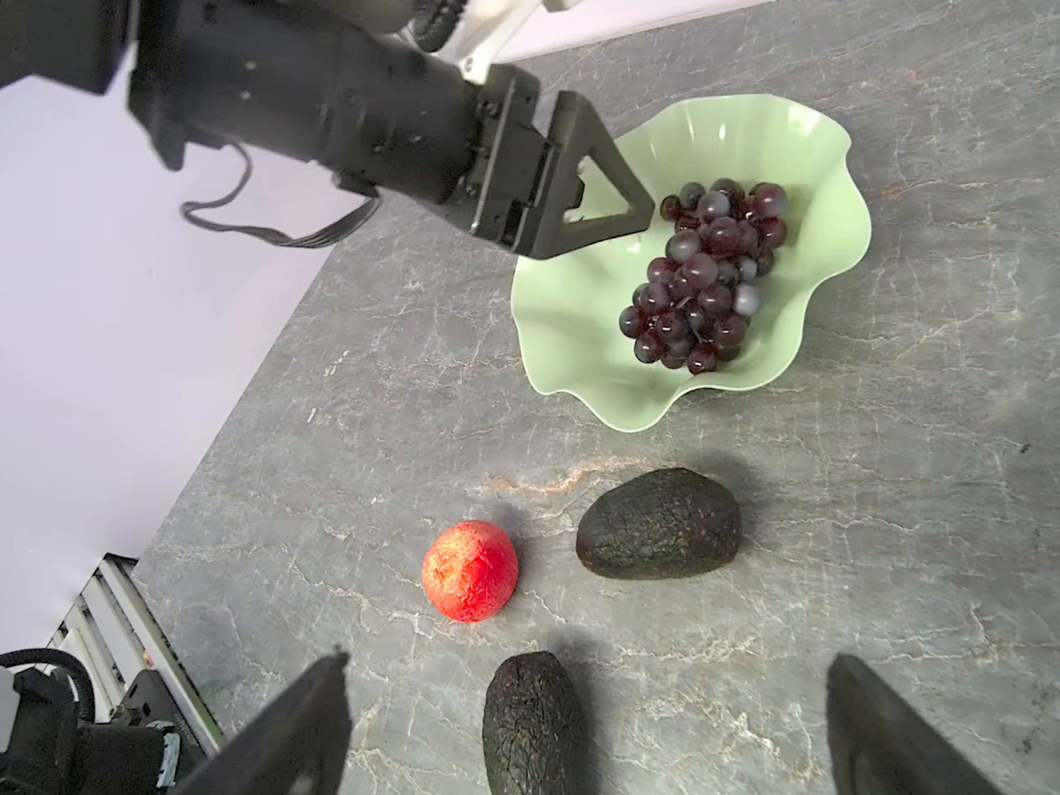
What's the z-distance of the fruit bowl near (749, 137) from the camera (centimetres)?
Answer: 36.0 cm.
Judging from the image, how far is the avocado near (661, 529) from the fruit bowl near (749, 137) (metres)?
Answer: 0.244 m.
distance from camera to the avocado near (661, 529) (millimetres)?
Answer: 270 mm.
